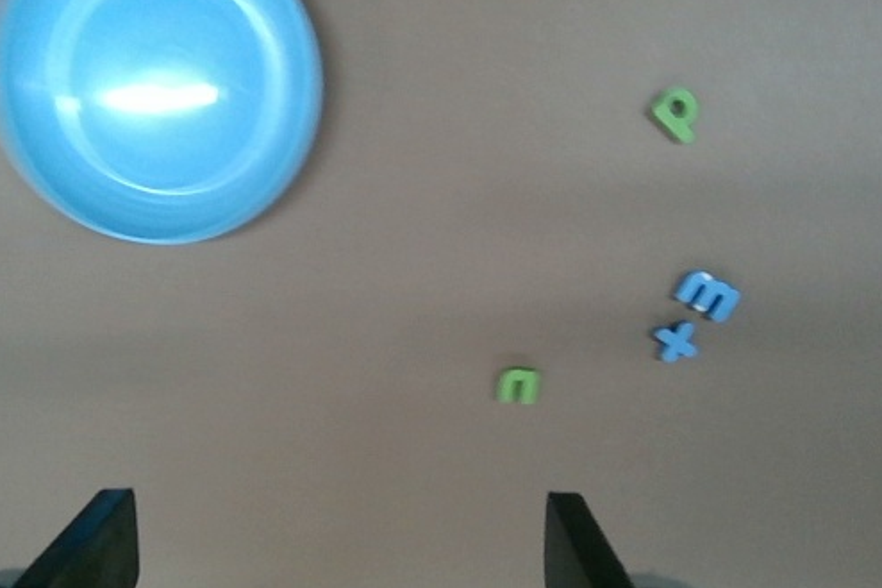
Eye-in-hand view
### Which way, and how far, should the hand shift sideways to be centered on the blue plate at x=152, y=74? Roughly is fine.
14 cm to the left

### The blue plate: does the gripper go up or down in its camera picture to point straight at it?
up

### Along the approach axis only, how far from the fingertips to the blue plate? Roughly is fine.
29 cm

